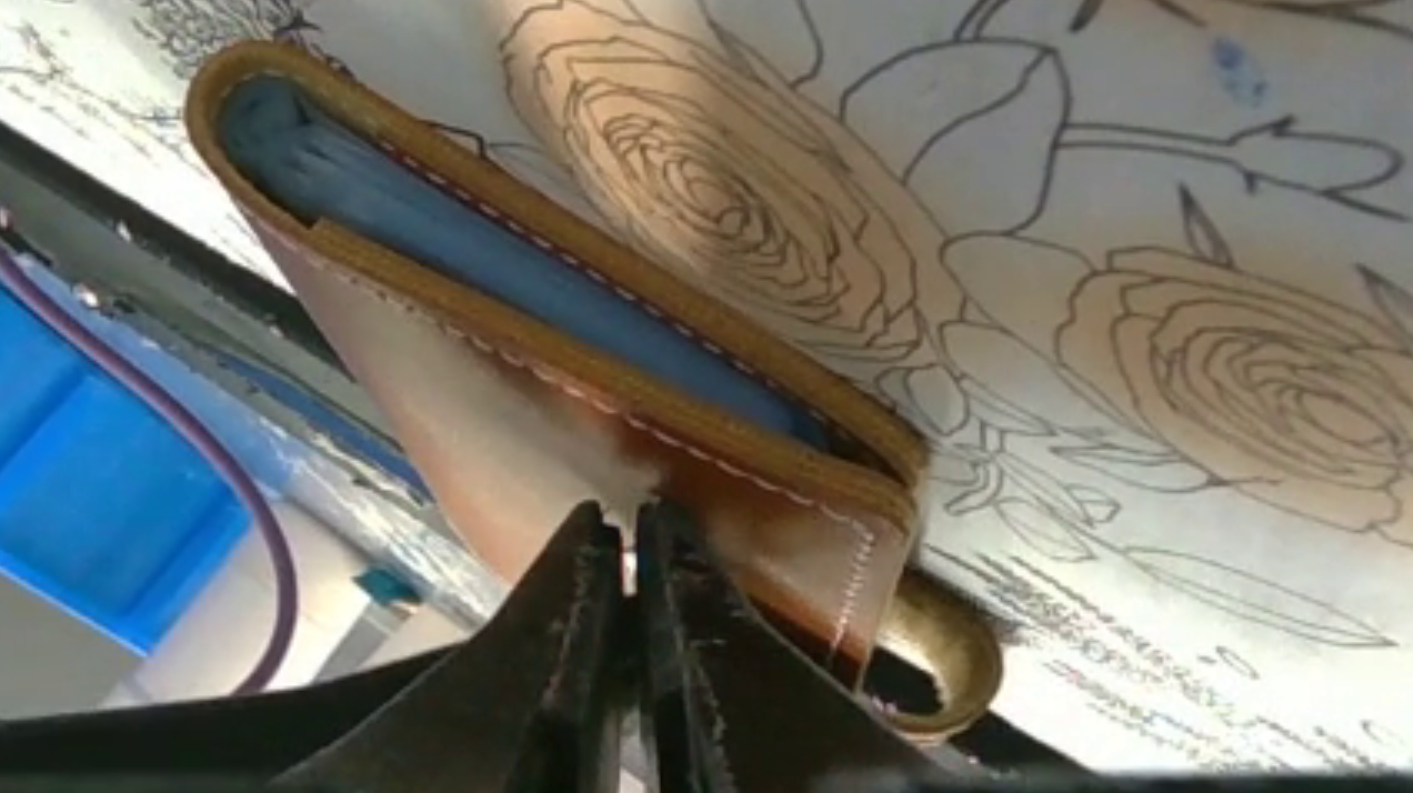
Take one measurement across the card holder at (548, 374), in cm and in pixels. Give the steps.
Physical span ≈ 6.9 cm
Edges: (238, 209), (890, 606)
Apparent span = √((890 − 238)² + (606 − 209)²) = 763 px
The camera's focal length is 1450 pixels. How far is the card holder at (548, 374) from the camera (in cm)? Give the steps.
Depth = focal length × physical span / apparent span = 1450 × 6.9 / 763 = 13.1 cm
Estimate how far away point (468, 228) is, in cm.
12.9
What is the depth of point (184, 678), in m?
0.771
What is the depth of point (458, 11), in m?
0.106
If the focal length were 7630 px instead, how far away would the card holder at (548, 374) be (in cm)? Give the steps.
Depth = focal length × physical span / apparent span = 7630 × 6.9 / 763 = 69.0 cm
